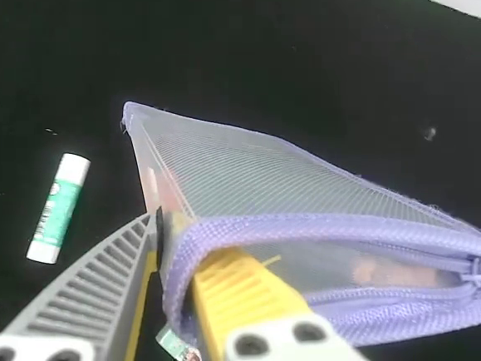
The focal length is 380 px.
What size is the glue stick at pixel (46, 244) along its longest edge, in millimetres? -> 84 mm
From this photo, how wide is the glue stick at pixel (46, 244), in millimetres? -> 21 mm
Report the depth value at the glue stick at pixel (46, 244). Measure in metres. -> 0.285 m
